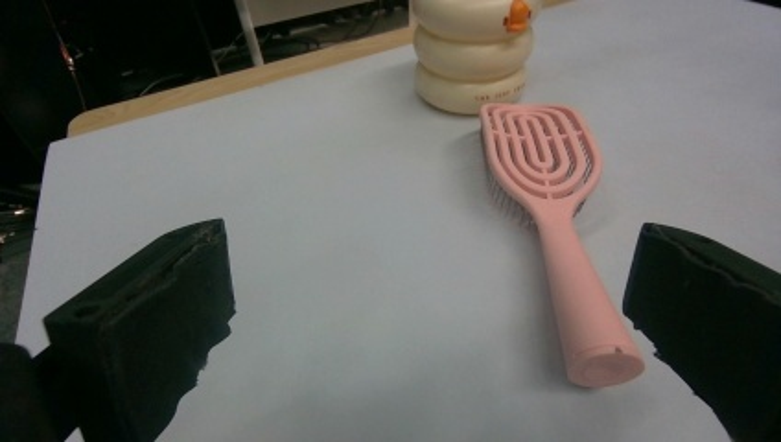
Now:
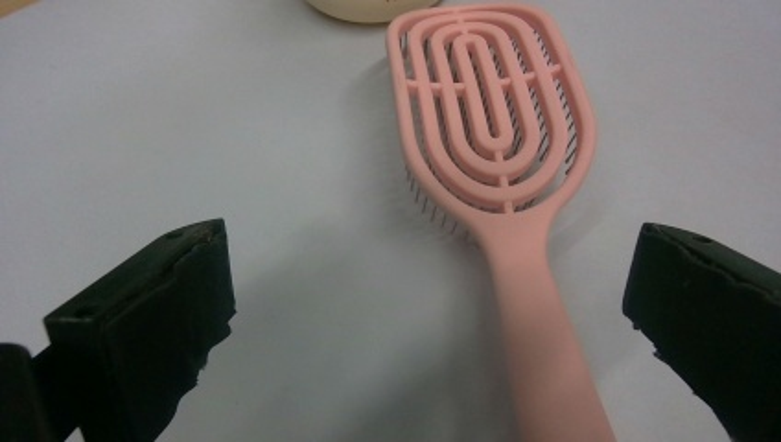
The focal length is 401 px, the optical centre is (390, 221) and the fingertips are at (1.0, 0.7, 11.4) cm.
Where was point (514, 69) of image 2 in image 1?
[554, 132]
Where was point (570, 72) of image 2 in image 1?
[587, 135]
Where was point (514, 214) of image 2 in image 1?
[552, 200]
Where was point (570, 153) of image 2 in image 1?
[587, 173]
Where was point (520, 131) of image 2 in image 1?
[557, 160]
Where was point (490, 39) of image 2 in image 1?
[540, 119]
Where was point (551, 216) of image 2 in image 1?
[574, 202]
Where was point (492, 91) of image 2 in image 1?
[541, 141]
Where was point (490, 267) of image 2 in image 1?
[537, 225]
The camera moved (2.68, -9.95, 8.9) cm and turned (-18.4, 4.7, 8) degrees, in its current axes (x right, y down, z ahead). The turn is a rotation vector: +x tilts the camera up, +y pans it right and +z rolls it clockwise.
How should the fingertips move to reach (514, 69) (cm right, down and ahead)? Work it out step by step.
Match in image 1: (554, 132)
Lens distortion: small
With the camera's turn undone = (554, 132) rotated by (18.4, -4.7, -8) degrees = (512, -37)
Disparity in y = -37 - 69 = -106 px
Pixels from centre = -37 - 221 = -258 px
Depth = (focal length · move down - pixels from centre · move ahead) / disparity = (401 · (-9.95) - (-258) · 8.9) / (-106) = (-3989.95 - (-2296.2)) / (-106) = -1693.75 / (-106) = 16.0 cm
Right of the camera = (x - centre x) · depth / focal length = (514 - 390) · 16.0 / 401 = 4.9 cm
Down from the camera = (y - centre y) · depth / focal length = (69 - 221) · 16.0 / 401 = -6.1 cm
Offset = (right, down, depth) - fingertips = (4.9, -6.1, 16.0) - (1.0, 0.7, 11.4) = (3.9, -6.8, 4.6) cm
Between the fingers? no
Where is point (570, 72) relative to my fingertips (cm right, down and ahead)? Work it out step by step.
Match in image 1: (587, 135)
Lens distortion: small
With the camera's turn undone = (587, 135) rotated by (18.4, -4.7, -8) degrees = (548, -37)
Disparity in y = -37 - 72 = -109 px
Pixels from centre = -37 - 221 = -258 px
Depth = (focal length · move down - pixels from centre · move ahead) / disparity = (401 · (-9.95) - (-258) · 8.9) / (-109) = (-3989.95 - (-2296.2)) / (-109) = -1693.75 / (-109) = 15.5 cm
Right of the camera = (x - centre x) · depth / focal length = (570 - 390) · 15.5 / 401 = 7.0 cm
Down from the camera = (y - centre y) · depth / focal length = (72 - 221) · 15.5 / 401 = -5.8 cm
Offset = (right, down, depth) - fingertips = (7.0, -5.8, 15.5) - (1.0, 0.7, 11.4) = (6.0, -6.5, 4.1) cm
Between the fingers? no
